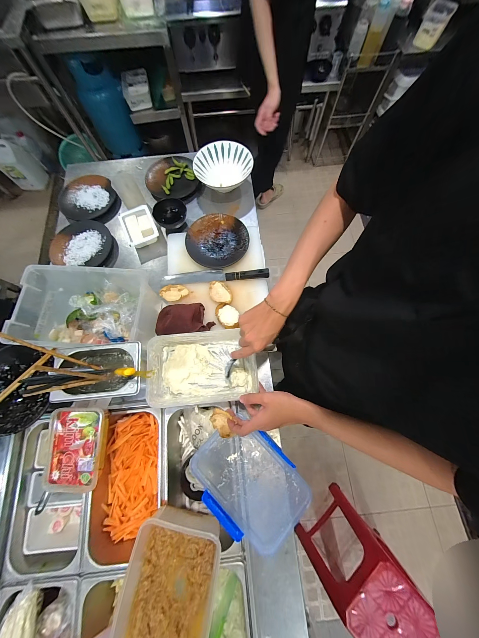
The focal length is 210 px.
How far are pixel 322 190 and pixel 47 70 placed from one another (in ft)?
5.839

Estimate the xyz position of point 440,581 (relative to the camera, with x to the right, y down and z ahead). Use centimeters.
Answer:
(95.1, 124.3, 100.4)

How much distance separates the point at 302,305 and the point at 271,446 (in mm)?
336

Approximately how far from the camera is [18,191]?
5.629 feet

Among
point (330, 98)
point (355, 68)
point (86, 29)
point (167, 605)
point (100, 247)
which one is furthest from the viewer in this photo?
point (330, 98)

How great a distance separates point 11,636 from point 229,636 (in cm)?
46.5

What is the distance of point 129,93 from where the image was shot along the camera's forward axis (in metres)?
1.300

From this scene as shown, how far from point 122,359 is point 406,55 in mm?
2171

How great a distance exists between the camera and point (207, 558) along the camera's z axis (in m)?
0.443

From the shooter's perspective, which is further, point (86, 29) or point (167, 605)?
point (86, 29)

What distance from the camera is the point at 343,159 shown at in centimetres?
173.4

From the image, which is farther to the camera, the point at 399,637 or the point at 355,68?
the point at 355,68

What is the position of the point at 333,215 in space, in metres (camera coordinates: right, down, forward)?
(0.162, -0.179, 0.367)

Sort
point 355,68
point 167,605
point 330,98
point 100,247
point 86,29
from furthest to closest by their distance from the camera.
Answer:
point 330,98 → point 355,68 → point 86,29 → point 100,247 → point 167,605

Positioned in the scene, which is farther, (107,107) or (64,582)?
(107,107)

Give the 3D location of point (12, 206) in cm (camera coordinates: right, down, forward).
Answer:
(-180.0, -89.5, 168.7)

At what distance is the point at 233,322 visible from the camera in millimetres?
594

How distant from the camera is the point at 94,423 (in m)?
0.488

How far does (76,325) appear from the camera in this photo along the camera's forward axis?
2.031ft

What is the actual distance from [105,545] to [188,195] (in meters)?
1.012

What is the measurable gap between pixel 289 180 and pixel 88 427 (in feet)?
6.579

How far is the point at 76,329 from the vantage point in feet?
2.039

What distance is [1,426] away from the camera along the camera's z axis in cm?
46.7
